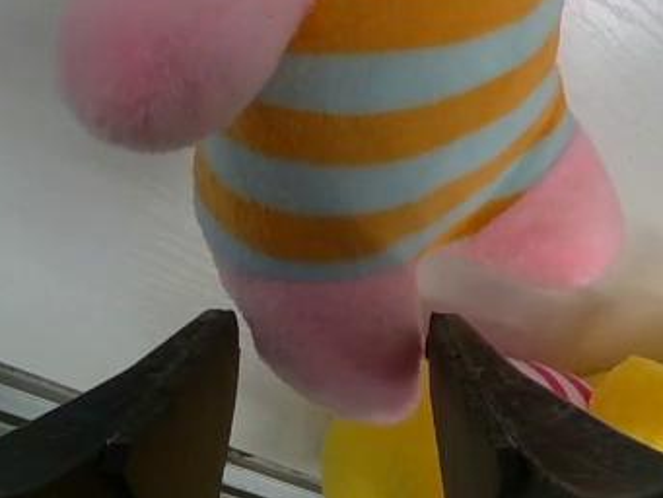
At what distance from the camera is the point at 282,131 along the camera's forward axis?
0.392 ft

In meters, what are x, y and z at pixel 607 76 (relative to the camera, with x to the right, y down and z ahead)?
(0.076, -0.047, 0.206)

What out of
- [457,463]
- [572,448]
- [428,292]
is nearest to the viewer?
[572,448]

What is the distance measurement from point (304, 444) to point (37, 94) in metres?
0.148

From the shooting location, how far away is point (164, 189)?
0.651ft

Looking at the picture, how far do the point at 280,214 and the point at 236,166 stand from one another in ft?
0.036

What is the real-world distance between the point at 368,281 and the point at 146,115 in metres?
0.055

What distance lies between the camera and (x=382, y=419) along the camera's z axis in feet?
0.476

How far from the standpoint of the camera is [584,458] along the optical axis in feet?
0.251

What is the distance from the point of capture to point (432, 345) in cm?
14.2

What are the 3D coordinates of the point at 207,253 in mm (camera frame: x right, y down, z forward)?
(-34, 1, 213)

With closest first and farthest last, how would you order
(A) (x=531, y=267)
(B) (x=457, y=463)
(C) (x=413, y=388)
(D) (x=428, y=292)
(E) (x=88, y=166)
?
1. (B) (x=457, y=463)
2. (C) (x=413, y=388)
3. (A) (x=531, y=267)
4. (E) (x=88, y=166)
5. (D) (x=428, y=292)

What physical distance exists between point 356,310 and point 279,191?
2.6cm

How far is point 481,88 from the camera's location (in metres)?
0.126

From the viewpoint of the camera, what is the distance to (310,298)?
0.134 meters

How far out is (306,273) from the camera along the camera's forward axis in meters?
0.132

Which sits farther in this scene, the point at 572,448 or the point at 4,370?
the point at 4,370

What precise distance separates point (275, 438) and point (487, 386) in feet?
0.558

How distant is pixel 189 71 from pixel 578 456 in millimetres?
63

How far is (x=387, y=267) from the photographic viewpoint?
0.447ft

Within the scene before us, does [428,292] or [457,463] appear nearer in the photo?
[457,463]

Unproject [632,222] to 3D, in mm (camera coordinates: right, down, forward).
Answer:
(96, -8, 239)
